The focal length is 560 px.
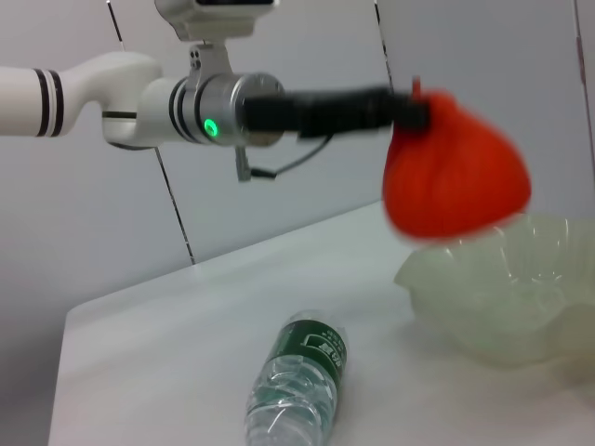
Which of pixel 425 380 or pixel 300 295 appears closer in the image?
pixel 425 380

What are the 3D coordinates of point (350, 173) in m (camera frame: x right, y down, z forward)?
(0.083, -0.090, 0.983)

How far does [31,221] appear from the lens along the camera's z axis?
2.733 ft

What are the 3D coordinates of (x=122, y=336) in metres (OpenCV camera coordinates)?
(-0.223, 0.138, 0.695)

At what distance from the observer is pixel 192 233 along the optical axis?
0.916 meters

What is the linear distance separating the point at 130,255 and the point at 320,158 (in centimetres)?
34.8

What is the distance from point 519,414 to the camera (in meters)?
0.381

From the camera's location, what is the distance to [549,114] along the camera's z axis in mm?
661

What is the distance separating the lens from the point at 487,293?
0.546m

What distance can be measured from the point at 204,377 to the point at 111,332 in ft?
0.760

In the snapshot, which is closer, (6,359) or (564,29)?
(564,29)

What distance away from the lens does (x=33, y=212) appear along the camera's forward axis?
831 mm

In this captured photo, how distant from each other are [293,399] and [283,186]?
1.965ft

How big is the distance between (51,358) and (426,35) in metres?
0.750

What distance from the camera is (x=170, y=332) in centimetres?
67.1

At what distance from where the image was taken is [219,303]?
722mm

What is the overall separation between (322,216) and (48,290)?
450mm

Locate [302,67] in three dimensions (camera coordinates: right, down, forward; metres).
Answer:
(-0.002, -0.255, 0.914)

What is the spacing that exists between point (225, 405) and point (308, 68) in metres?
0.599

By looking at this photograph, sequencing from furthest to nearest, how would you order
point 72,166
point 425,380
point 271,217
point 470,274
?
point 271,217 → point 72,166 → point 470,274 → point 425,380

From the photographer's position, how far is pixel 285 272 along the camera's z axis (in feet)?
2.521

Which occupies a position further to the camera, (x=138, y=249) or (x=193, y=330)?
(x=138, y=249)

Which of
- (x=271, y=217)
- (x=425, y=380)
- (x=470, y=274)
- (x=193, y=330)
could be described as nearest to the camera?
(x=425, y=380)
